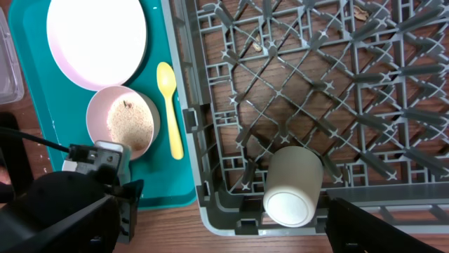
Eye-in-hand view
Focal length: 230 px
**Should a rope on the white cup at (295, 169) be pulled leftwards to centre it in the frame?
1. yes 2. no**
1

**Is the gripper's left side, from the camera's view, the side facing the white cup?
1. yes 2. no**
2

